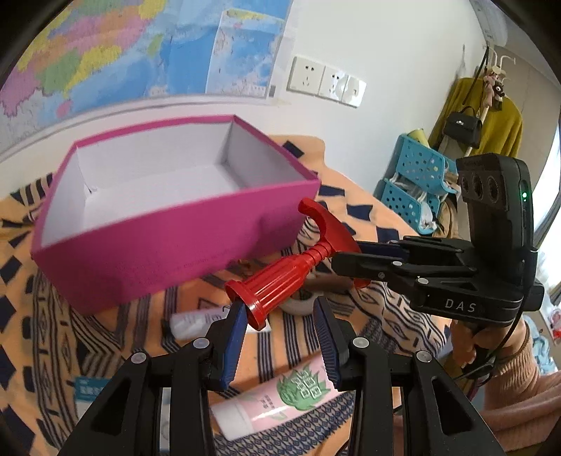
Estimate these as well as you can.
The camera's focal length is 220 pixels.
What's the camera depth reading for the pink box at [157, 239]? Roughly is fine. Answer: 153 millimetres
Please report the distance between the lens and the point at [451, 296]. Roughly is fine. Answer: 93 millimetres
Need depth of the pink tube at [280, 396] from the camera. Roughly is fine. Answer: 136 millimetres
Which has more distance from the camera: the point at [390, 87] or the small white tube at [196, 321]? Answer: the point at [390, 87]
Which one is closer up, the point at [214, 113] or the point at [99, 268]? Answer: the point at [99, 268]
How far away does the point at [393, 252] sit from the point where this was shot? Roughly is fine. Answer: 167 millimetres
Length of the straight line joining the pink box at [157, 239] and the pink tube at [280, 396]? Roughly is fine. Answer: 156 millimetres
